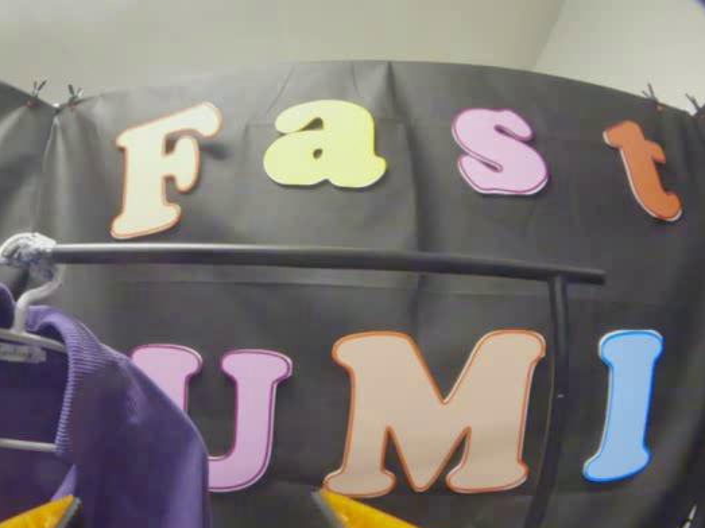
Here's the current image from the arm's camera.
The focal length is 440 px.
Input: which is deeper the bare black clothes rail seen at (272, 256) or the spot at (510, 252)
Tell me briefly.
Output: Probably the spot at (510, 252).
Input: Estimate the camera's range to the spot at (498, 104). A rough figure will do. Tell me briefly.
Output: Somewhere near 87 centimeters.
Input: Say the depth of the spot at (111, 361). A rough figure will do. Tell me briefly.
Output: The depth is 30 centimeters.
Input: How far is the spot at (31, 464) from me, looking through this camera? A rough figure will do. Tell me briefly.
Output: 21 centimeters from the camera.
